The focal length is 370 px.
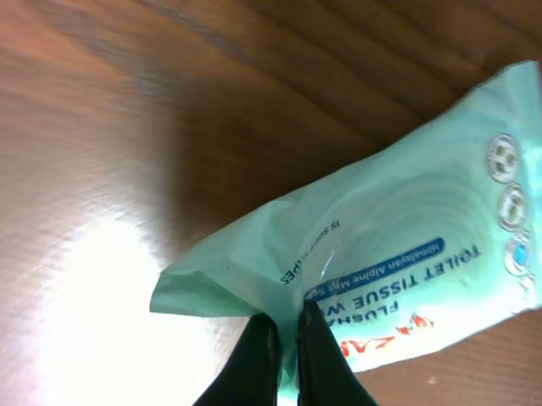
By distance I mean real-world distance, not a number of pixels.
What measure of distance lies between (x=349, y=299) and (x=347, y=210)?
0.081 feet

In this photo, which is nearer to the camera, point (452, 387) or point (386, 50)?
point (386, 50)

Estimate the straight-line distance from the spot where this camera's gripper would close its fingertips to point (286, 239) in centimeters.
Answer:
2.5

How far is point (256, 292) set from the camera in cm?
9.2

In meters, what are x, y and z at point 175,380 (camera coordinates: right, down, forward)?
(-0.033, 0.062, 0.129)

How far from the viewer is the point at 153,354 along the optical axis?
125 mm

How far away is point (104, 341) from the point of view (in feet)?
0.40

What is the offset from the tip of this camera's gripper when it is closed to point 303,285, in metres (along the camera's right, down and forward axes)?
(0.005, -0.013, 0.002)

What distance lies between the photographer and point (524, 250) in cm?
11.7

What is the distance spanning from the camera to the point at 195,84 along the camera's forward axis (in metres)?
0.11

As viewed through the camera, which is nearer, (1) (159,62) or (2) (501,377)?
(1) (159,62)

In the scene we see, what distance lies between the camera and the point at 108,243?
0.381 feet

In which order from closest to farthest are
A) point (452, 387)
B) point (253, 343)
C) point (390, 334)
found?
point (253, 343)
point (390, 334)
point (452, 387)

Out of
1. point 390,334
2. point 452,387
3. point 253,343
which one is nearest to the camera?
point 253,343

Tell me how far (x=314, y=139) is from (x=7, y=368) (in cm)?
12.3

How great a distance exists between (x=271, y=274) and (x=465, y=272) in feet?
0.19

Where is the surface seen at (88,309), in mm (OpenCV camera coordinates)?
(-58, 34, 119)

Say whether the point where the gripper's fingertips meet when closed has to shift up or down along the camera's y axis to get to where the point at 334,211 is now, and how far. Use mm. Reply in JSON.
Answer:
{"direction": "up", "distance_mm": 32}

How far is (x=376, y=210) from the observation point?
0.10m

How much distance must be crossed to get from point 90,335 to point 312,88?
0.352 feet

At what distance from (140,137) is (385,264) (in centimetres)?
8.1

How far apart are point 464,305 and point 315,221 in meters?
0.05

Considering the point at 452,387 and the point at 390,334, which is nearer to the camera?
the point at 390,334

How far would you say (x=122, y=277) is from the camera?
11.9 centimetres

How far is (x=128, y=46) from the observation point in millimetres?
106

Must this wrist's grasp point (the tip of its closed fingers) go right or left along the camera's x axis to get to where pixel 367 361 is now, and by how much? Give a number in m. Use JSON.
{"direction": "right", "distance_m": 0.025}

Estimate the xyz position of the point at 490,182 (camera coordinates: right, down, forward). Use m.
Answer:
(0.068, -0.006, 0.111)
